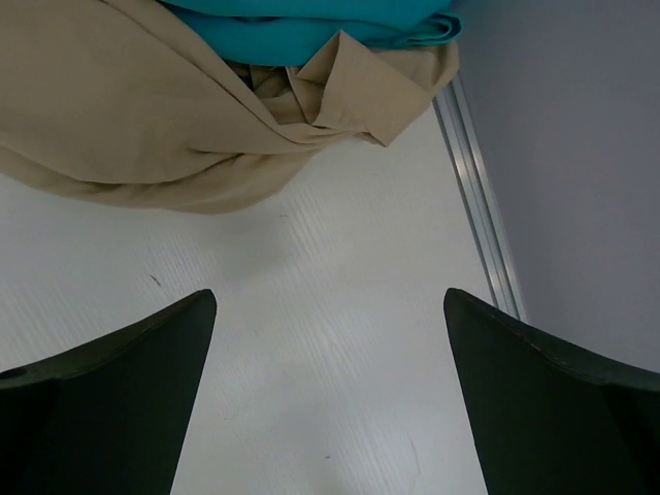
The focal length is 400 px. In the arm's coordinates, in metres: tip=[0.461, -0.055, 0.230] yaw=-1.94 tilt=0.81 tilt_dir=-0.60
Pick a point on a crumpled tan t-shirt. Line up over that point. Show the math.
Crumpled tan t-shirt: pixel (144, 124)
Where the gripper would land: (273, 247)
Offset right in the picture ≈ -0.095 m
Offset up in the picture ≈ 0.096 m
Picture right, in the arm's axes = (cos(yaw), sin(yaw)) = (cos(-1.94), sin(-1.94)) = (-0.361, -0.933)
Picture up, in the arm's axes = (-sin(yaw), cos(yaw)) = (0.933, -0.361)
Move = offset right × picture right + offset up × picture up = -0.095 × (-0.361, -0.933) + 0.096 × (0.933, -0.361) = (0.124, 0.054) m
New position = tip + move = (0.461, -0.055) + (0.124, 0.054) = (0.585, -0.001) m
Length of the move = √(0.124² + 0.054²) = 0.135 m
Already lined up (within 0.02 m)? 0.135 ≥ 0.02, so no
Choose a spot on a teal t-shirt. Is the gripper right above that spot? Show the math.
Teal t-shirt: pixel (309, 27)
Where the gripper would land: (273, 247)
Offset right in the picture ≈ 0.018 m
Offset up in the picture ≈ 0.153 m
Picture right, in the arm's axes = (cos(yaw), sin(yaw)) = (cos(-1.94), sin(-1.94)) = (-0.361, -0.933)
Picture up, in the arm's axes = (-sin(yaw), cos(yaw)) = (0.933, -0.361)
Move = offset right × picture right + offset up × picture up = 0.018 × (-0.361, -0.933) + 0.153 × (0.933, -0.361) = (0.136, -0.072) m
New position = tip + move = (0.461, -0.055) + (0.136, -0.072) = (0.597, -0.127) m
Length of the move = √(0.136² + (-0.072)²) = 0.154 m
Lined up (within 0.02 m)? 0.154 ≥ 0.02, so no
